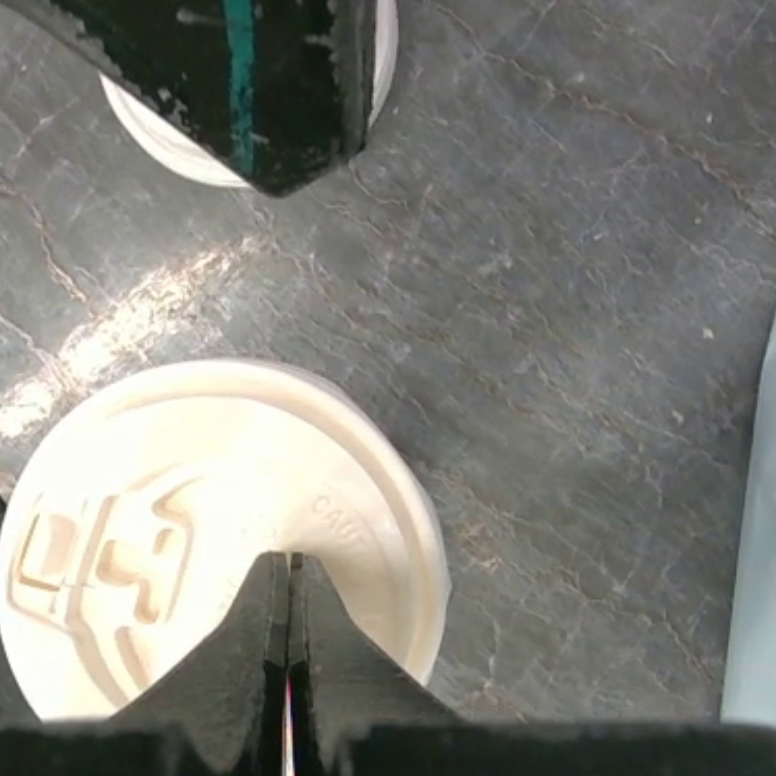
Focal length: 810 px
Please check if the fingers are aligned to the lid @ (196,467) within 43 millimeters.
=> yep
